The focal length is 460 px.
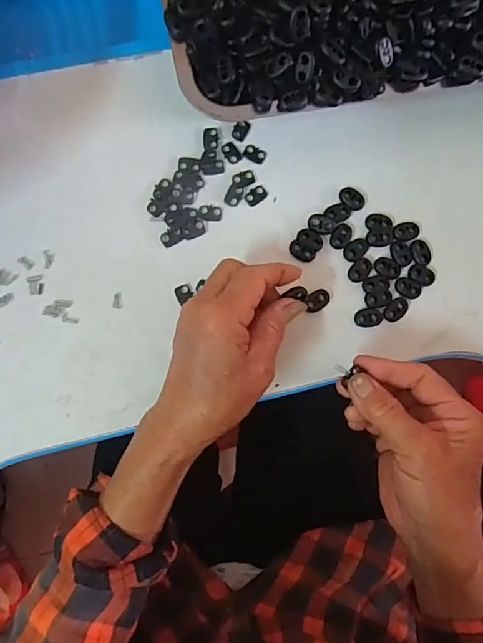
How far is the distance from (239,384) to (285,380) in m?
0.084

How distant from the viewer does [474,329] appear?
0.530m

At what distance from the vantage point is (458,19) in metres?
0.322

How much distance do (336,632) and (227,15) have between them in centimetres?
47.1

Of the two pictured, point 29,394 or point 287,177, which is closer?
point 29,394

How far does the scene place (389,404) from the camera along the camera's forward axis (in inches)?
11.59

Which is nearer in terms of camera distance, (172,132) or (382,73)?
(382,73)

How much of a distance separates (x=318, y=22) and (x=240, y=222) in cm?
14.6

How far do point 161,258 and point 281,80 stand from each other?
0.511 feet

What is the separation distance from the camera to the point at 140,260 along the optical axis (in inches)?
14.06

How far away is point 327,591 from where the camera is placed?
15.81 inches

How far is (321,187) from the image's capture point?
37.5cm

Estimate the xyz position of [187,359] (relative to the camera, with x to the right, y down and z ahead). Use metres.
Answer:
(-0.033, 0.023, 0.284)

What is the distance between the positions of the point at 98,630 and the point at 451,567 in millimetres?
218

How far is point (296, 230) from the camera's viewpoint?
14.52 inches

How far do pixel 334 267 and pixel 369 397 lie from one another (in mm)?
114

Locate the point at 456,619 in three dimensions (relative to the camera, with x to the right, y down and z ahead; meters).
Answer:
(0.136, 0.189, 0.293)

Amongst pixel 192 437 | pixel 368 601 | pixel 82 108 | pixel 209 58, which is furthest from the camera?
pixel 368 601

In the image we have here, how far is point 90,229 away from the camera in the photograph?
1.175 feet

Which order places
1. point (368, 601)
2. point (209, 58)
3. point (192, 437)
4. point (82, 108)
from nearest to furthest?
point (192, 437)
point (209, 58)
point (82, 108)
point (368, 601)

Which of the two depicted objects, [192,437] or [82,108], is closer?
[192,437]

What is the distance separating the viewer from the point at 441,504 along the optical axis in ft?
0.888

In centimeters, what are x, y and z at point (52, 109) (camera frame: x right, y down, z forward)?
(-14.9, -16.7, 36.4)
